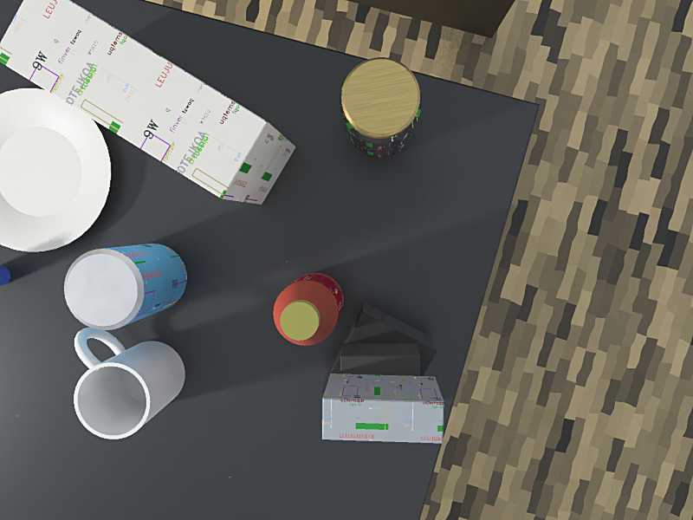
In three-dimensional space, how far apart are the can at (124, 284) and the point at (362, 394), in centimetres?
21.1 centimetres
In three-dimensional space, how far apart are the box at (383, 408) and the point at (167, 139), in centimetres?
24.6 centimetres
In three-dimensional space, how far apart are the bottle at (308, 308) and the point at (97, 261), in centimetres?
17.4 centimetres
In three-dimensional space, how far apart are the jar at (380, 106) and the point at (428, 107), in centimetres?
14.7 centimetres
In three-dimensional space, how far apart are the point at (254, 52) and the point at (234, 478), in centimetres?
42.1 centimetres
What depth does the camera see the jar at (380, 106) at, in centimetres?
47.3 centimetres
